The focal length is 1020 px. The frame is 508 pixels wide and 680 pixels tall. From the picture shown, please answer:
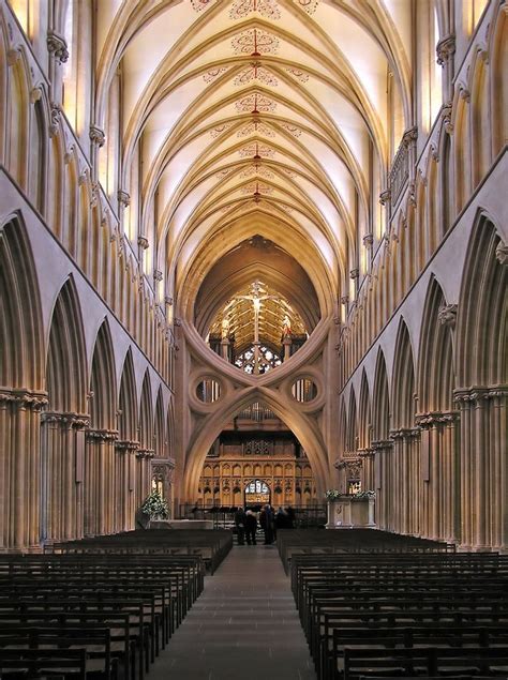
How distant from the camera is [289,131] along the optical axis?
41.7 meters

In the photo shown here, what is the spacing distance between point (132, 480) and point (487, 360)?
753 inches

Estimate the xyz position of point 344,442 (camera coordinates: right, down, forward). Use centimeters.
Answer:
(440, 500, 4950)

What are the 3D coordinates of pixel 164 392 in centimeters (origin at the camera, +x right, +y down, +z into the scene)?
(-414, 243, 4712)

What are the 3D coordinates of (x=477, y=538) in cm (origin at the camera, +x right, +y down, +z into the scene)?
(446, 395, 2031)

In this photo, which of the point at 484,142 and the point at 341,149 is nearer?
the point at 484,142

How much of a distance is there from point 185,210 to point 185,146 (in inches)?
267

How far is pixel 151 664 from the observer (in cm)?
1023

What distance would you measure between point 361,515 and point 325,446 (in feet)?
47.9

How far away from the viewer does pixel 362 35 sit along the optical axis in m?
31.3

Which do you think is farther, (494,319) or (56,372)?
(56,372)

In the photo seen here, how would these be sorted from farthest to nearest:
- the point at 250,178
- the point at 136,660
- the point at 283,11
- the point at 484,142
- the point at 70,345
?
1. the point at 250,178
2. the point at 283,11
3. the point at 70,345
4. the point at 484,142
5. the point at 136,660

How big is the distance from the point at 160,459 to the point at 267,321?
28.2 meters

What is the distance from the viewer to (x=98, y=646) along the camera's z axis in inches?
331

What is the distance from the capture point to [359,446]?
141 feet

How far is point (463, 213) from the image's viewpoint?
68.1 ft

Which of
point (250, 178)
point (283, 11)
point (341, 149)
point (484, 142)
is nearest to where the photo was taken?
point (484, 142)

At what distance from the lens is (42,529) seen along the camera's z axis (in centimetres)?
2592

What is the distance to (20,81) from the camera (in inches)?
783

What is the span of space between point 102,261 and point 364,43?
10.7m

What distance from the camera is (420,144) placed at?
2692 centimetres

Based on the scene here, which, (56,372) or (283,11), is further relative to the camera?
(283,11)

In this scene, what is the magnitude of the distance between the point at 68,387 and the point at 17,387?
537cm
